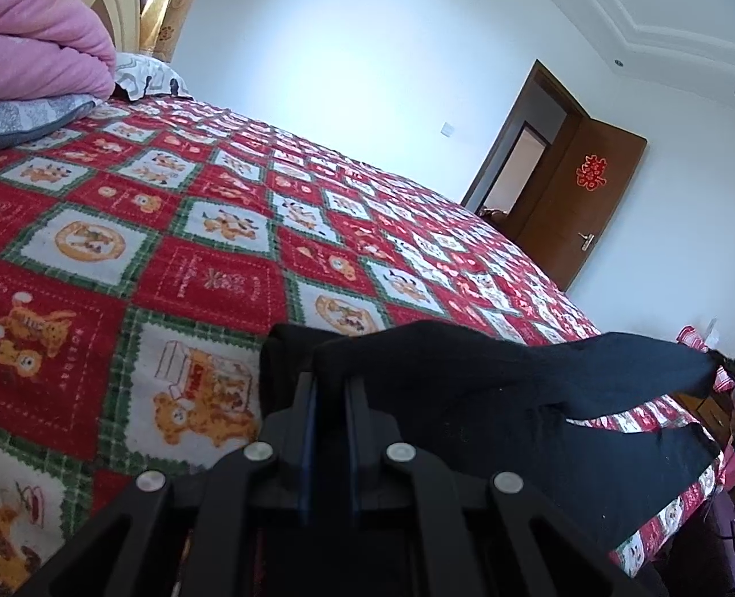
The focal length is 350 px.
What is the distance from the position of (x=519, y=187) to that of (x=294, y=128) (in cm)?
360.1

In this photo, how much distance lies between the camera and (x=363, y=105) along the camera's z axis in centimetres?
214.6

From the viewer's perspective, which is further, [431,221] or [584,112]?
[584,112]

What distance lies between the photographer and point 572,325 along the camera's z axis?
0.778 metres

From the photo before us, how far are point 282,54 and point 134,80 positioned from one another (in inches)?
62.81

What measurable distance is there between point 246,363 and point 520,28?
3.162 meters

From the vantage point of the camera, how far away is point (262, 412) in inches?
6.01

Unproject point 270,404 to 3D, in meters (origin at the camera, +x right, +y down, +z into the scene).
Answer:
(-0.045, 0.050, 0.154)

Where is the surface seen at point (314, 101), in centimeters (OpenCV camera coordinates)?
(-32.1, -130.5, 203.3)

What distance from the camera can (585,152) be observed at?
8.381 feet

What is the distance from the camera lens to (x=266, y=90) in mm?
1893

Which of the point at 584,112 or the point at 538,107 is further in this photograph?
the point at 538,107

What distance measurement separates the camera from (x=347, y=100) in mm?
2090

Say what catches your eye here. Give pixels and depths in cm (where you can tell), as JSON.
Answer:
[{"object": "brown door", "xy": [586, 192], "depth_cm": 252.4}, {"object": "black pants", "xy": [483, 380]}]

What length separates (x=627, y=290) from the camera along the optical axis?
2138 millimetres

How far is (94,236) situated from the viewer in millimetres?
179

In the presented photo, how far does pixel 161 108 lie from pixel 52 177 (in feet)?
2.031

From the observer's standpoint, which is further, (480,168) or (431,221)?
(480,168)
